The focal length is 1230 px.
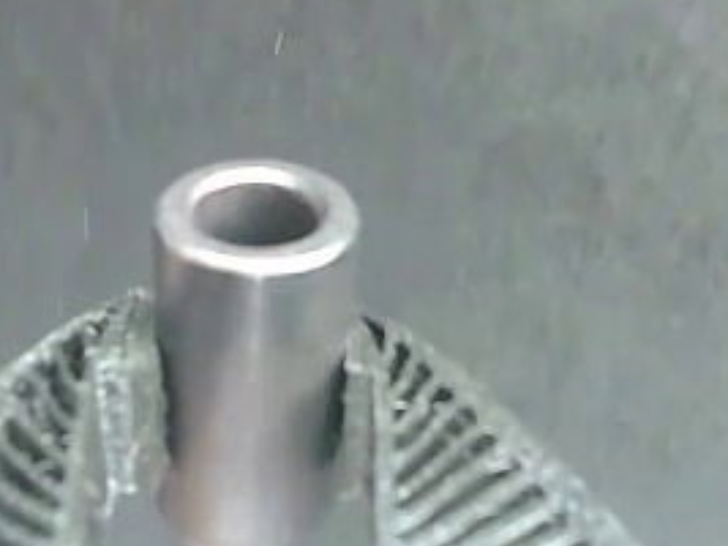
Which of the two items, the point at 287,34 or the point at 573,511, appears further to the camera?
the point at 287,34

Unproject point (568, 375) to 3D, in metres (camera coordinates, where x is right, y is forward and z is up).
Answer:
(0.041, 0.259, -0.020)

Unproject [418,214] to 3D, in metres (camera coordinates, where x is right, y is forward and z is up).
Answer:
(0.011, 0.250, 0.012)

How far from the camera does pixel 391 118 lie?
246 millimetres

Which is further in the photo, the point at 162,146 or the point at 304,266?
the point at 162,146

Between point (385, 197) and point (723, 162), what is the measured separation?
70 mm

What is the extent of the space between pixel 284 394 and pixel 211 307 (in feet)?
0.04

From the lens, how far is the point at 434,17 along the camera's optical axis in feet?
0.80

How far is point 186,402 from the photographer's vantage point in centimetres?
12.4

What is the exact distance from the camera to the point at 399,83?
24.5cm

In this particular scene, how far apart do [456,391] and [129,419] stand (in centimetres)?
3.2

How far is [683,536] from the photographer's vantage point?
267 mm

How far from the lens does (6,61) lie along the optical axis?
0.763 feet

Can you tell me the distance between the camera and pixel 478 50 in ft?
0.81

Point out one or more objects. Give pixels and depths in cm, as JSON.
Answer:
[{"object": "upright grey sleeve", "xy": [257, 301], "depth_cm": 11.5}]

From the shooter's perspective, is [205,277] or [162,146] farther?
[162,146]

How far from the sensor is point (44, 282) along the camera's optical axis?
0.788 ft

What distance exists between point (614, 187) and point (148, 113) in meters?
0.10
